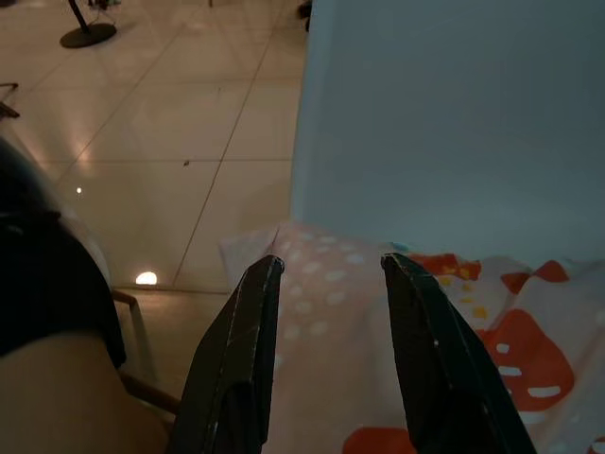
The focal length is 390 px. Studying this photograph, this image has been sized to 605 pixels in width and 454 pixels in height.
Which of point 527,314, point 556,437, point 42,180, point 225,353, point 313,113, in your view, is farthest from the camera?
point 42,180

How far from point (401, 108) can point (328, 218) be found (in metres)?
0.124

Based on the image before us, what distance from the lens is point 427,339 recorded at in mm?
76

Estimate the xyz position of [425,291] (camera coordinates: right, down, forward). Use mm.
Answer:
(26, 14, 86)

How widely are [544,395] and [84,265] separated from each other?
19.26 inches

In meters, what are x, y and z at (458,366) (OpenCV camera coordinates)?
(0.027, 0.024, 0.069)

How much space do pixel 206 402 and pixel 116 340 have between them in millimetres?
447

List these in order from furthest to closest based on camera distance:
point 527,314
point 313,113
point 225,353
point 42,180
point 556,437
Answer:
point 42,180 > point 313,113 > point 527,314 > point 556,437 > point 225,353

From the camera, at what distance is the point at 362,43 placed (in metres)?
0.318

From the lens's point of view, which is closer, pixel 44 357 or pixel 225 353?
pixel 225 353

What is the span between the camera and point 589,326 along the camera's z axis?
0.849 feet

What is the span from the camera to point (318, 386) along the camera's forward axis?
262 millimetres

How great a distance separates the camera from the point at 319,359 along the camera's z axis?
0.273 m

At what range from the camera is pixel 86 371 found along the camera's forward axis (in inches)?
13.67

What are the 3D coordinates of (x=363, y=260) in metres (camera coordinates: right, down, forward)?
(0.046, 0.027, 0.328)

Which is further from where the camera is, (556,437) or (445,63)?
(445,63)

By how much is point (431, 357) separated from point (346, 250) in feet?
0.897

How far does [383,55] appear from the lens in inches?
12.91

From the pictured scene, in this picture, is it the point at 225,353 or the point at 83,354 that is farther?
the point at 83,354

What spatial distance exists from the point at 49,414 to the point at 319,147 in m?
0.305

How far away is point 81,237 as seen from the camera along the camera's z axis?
0.554m

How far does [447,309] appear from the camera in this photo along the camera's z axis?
3.16 inches

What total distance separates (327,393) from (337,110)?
0.749 feet
